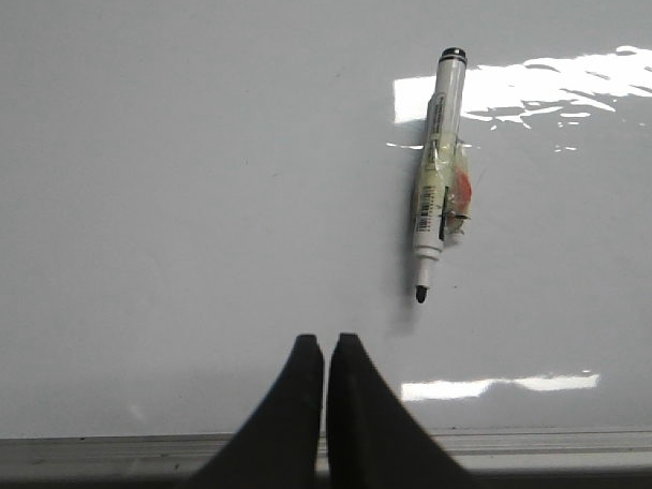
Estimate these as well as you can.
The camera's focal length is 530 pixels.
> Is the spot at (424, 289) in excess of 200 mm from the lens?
Yes
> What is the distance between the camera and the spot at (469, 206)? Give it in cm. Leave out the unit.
27.4
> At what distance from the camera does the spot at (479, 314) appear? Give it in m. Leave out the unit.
0.263
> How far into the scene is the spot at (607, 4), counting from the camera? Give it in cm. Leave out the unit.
30.8
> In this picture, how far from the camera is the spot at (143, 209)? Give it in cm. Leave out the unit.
28.6
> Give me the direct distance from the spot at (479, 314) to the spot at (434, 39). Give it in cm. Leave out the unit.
16.1
